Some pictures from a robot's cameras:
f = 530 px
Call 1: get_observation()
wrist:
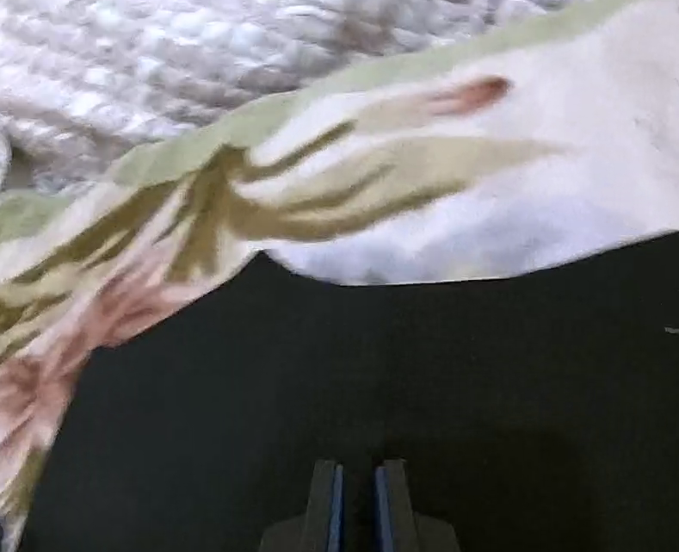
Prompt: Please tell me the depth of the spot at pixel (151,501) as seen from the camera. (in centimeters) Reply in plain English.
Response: The spot at pixel (151,501) sits about 18.6 centimetres away.

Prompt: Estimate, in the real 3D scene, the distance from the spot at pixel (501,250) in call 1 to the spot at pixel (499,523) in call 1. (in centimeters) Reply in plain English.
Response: Just about 11.5 centimetres.

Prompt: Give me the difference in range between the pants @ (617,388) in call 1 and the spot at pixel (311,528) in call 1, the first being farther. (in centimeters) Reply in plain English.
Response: That's about 3.2 centimetres.

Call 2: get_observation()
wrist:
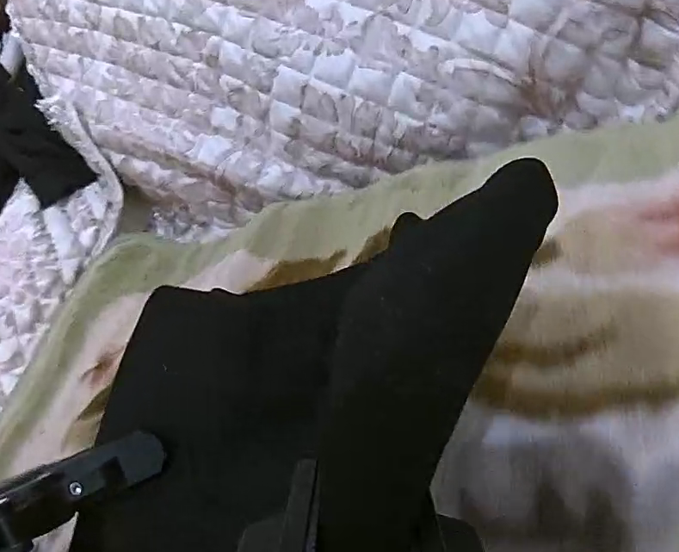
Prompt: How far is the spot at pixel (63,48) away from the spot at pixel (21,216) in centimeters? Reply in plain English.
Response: Looks like 20.3 centimetres.

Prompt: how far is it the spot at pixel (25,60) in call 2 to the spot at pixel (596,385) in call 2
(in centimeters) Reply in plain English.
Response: The distance is about 72.4 centimetres.

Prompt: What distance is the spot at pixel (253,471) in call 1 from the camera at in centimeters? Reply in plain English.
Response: 17.3 centimetres, roughly.

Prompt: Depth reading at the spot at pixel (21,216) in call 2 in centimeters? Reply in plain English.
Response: Roughly 54.8 centimetres from the viewpoint.

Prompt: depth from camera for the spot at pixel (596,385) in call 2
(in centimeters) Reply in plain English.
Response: It's 18.9 centimetres away.

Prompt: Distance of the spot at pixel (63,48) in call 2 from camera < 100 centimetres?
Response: Yes

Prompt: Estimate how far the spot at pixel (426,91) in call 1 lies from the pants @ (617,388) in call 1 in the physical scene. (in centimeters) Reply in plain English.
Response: Somewhere around 24.8 centimetres.

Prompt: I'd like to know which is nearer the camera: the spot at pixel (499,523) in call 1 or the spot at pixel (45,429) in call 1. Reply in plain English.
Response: The spot at pixel (499,523) in call 1, by the look of it.

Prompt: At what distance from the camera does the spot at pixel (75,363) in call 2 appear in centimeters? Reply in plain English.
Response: About 48.6 centimetres.

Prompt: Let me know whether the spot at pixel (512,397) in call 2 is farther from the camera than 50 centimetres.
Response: No

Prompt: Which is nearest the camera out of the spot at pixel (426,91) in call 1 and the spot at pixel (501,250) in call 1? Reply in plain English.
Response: I'd say the spot at pixel (501,250) in call 1.

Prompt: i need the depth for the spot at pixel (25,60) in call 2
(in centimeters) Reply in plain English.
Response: The depth is 57.3 centimetres.

